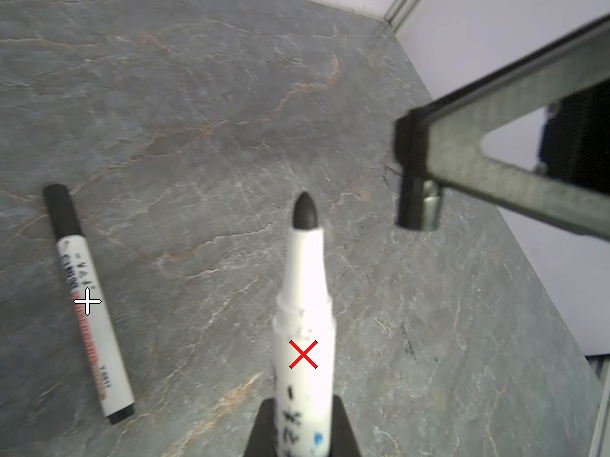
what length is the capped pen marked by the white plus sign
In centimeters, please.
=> ~13.7 cm
